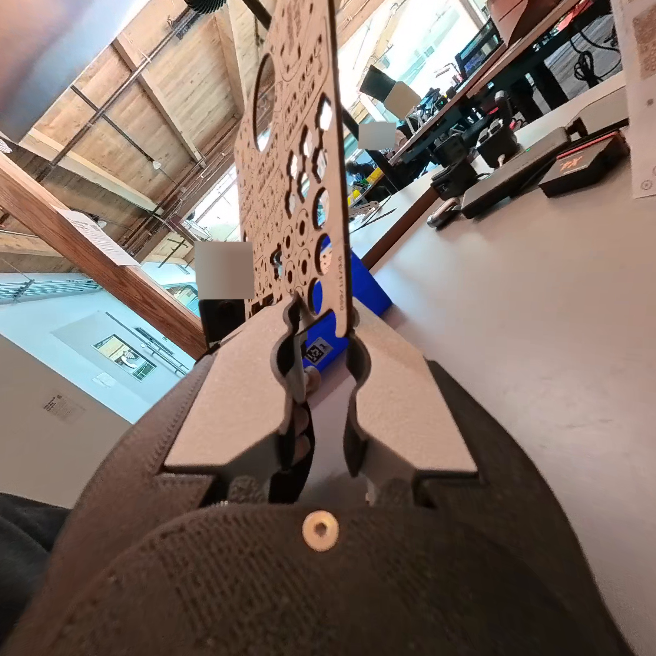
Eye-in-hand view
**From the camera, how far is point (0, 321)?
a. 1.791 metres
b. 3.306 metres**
b

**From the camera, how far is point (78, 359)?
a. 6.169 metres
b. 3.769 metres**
b

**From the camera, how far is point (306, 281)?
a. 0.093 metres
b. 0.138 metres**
b

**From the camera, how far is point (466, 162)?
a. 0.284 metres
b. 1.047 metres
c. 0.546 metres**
c

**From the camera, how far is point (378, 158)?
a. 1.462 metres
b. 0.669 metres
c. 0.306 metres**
a

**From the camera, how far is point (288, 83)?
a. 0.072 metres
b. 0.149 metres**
b

